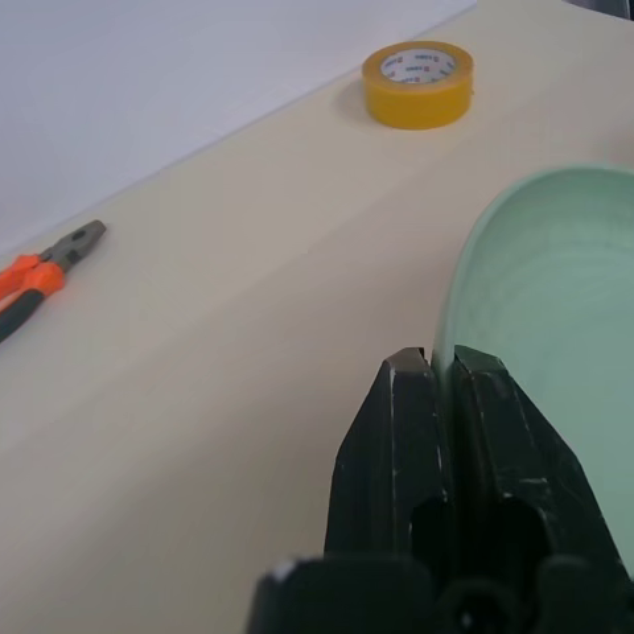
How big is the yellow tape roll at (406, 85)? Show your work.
Actual span ≈ 9.8 cm
Endpoints: (363, 85), (472, 85)
Span in pixels = 472 - 363 = 109 px
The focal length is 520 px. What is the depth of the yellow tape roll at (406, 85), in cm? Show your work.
Distance from the camera = focal length · actual span / span in pixels = 520 · 9.8 / 109 = 46.8 cm
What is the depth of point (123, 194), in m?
0.431
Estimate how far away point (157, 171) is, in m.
0.452
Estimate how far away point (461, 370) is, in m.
0.084
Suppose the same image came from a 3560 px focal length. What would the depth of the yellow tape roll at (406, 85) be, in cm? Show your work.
Distance from the camera = focal length · actual span / span in pixels = 3560 · 9.8 / 109 = 320.1 cm
